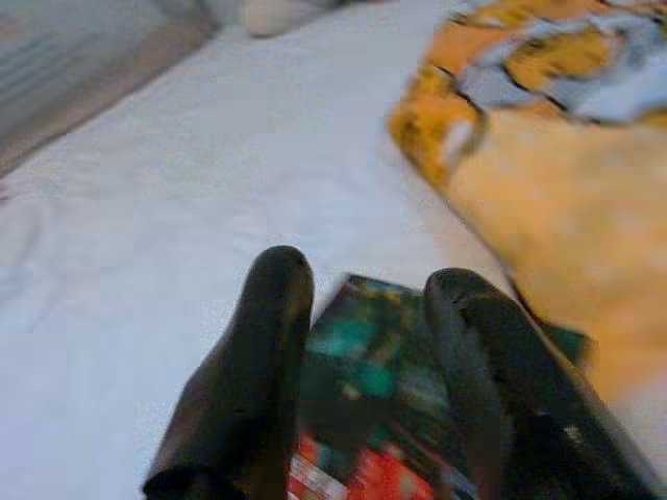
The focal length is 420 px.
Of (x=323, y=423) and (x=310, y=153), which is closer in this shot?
(x=323, y=423)

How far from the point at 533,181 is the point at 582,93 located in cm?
15.5

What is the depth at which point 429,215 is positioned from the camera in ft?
0.97

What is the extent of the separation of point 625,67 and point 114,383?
1.456 ft

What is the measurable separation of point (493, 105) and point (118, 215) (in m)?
0.41

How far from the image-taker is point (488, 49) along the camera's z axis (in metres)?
0.45

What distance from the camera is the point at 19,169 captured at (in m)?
0.80

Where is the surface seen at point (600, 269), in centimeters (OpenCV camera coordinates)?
(11.5, 0.9, 18.2)

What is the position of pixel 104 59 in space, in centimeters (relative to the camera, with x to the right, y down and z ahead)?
(-52.4, -43.3, 96.9)

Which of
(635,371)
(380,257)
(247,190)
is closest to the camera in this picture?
(635,371)

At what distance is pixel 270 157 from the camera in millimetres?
469

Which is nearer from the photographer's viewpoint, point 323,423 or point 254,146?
point 323,423

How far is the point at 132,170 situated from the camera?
0.59 m

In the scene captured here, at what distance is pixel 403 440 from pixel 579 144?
183 millimetres

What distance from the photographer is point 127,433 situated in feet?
0.80

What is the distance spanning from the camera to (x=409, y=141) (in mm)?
334

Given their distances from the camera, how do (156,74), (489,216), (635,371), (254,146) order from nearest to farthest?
(635,371) < (489,216) < (254,146) < (156,74)

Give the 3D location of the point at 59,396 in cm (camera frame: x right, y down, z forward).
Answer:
(-18.7, 10.1, 29.0)

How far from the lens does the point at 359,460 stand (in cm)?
17.3

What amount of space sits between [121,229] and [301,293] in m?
0.43

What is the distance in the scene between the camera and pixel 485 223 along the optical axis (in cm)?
23.8

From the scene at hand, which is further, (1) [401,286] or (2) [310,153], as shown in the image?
(2) [310,153]

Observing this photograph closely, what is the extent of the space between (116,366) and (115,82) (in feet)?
2.98
